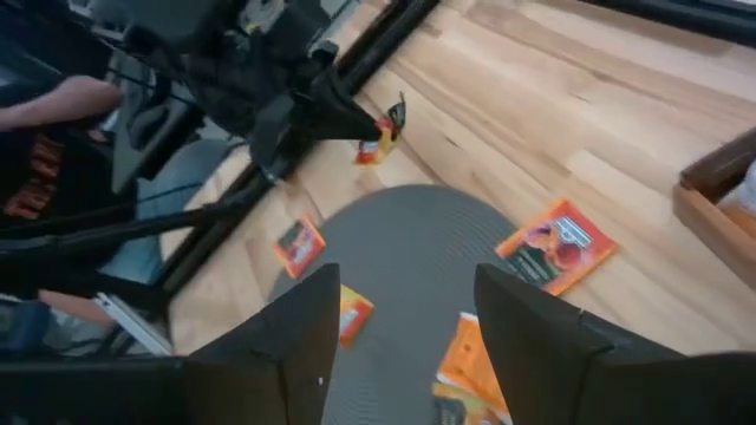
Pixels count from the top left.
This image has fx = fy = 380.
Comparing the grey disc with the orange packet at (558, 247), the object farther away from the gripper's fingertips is the grey disc.
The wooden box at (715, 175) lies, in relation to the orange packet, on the right side of it in the image.
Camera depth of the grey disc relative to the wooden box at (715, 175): farther.
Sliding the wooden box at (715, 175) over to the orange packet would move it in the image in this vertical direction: down.
